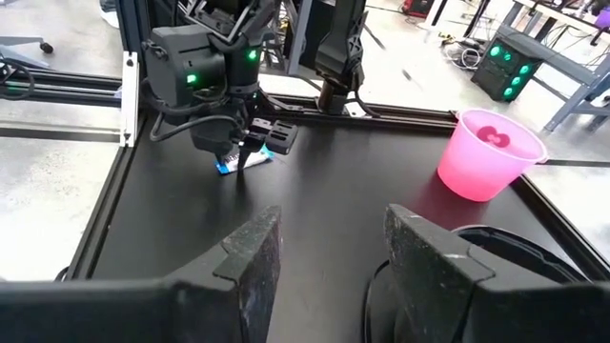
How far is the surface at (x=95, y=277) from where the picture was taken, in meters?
Looks like 0.332 m.
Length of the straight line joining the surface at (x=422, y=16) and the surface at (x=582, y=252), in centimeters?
Roughly 483.7 cm.
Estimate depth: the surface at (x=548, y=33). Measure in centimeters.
Approximately 304.6 cm.
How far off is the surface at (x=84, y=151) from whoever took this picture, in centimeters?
148.6 cm.
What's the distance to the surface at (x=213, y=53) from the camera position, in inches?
12.8 in from the camera.
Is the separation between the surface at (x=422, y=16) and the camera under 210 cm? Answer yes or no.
no
